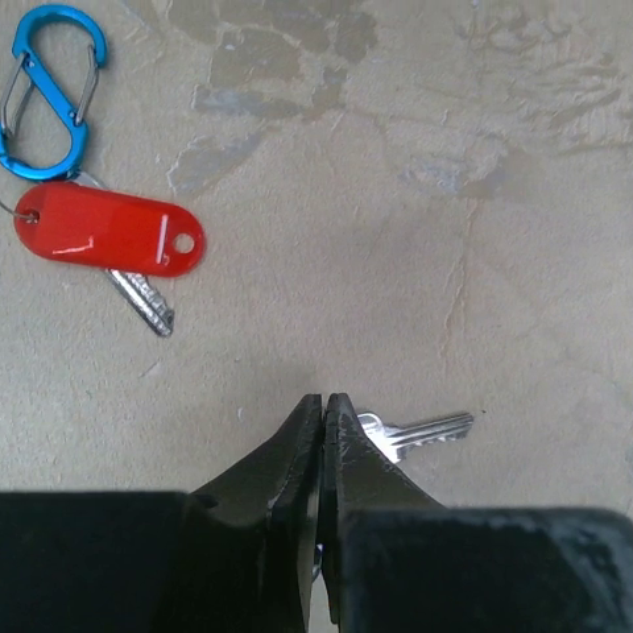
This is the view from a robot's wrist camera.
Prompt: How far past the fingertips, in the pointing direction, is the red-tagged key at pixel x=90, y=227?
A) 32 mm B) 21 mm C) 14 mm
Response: A) 32 mm

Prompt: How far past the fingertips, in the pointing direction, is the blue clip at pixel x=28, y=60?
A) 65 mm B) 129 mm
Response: A) 65 mm

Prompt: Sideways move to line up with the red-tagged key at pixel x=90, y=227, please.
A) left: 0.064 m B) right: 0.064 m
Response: A) left: 0.064 m

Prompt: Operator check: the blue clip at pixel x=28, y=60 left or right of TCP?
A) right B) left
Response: B) left

